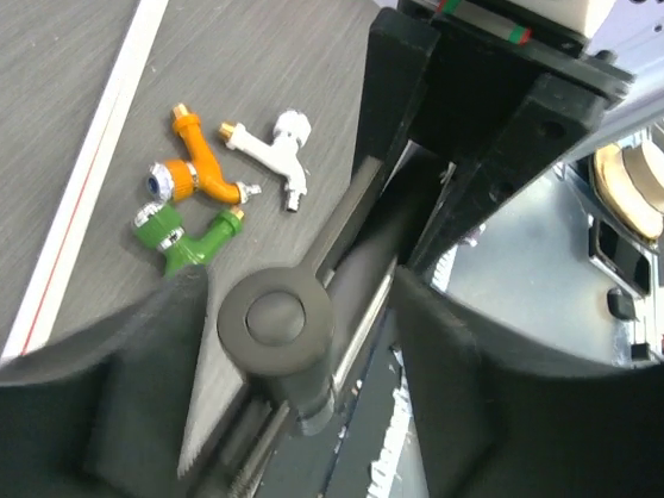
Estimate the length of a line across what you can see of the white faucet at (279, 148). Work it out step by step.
True size ≈ 7.0 cm
Endpoints: (263, 164), (308, 121)
Size in the image = √((308 − 263)² + (164 − 121)²) = 62 px
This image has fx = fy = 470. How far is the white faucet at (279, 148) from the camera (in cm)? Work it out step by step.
Depth = focal length × true size / size in the image = 470 × 7.0 / 62 = 53.1 cm
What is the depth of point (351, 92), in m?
0.62
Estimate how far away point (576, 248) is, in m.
0.74
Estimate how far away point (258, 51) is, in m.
0.56
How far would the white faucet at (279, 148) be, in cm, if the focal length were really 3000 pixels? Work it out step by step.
Depth = focal length × true size / size in the image = 3000 × 7.0 / 62 = 338.7 cm
